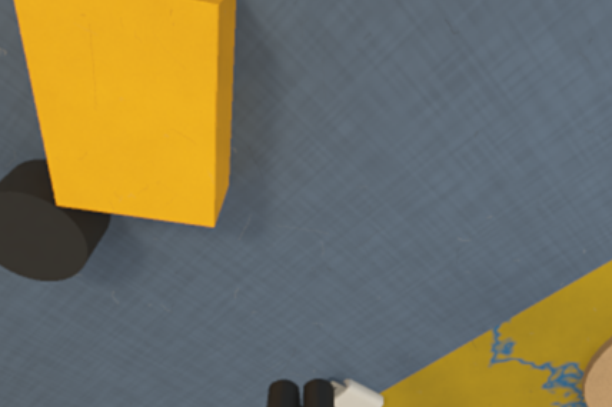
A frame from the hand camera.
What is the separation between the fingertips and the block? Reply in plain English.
approx 9.9 centimetres
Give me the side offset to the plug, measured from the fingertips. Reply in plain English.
Best guess: 1.8 centimetres right.
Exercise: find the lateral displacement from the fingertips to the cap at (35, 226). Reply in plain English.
About 9.5 centimetres left.
